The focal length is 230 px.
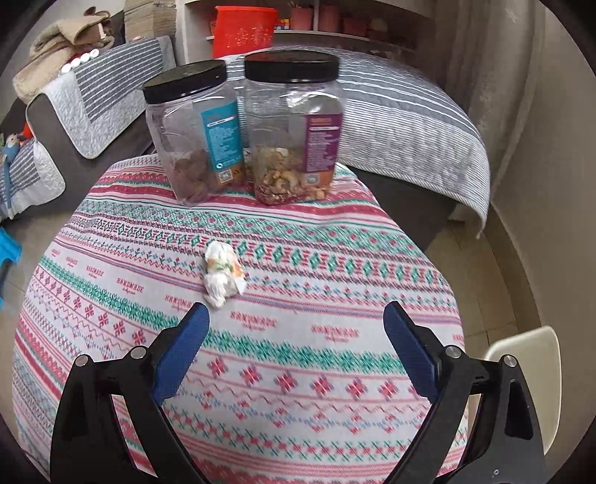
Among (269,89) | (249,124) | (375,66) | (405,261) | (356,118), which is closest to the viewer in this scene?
(269,89)

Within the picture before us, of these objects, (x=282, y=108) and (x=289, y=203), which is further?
(x=289, y=203)

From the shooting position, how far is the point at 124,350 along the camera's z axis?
157 millimetres

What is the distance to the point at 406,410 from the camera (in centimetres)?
14.1

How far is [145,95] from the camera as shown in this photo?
156 mm

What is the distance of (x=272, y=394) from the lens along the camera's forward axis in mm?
154

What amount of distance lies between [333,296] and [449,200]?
31.9 centimetres

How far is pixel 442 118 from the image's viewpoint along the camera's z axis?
25.1 cm

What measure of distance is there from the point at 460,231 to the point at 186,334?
0.790 meters

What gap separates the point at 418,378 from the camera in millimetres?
67

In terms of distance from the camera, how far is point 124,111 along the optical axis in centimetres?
54.2

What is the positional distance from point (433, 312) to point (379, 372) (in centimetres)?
8.3

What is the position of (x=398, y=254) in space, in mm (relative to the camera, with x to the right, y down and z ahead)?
(106, 11, 227)

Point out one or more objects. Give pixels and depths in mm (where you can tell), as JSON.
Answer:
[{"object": "cream trash bin", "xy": [529, 357]}, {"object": "sofa", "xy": [86, 97]}, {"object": "small crumpled wrapper", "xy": [222, 274], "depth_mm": 188}, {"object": "grey quilted bed", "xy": [402, 112], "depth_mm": 257}]

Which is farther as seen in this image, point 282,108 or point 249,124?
point 249,124

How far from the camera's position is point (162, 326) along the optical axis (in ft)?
0.584

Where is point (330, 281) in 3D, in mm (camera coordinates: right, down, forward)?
(31, 36, 215)

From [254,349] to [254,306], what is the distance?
0.039m
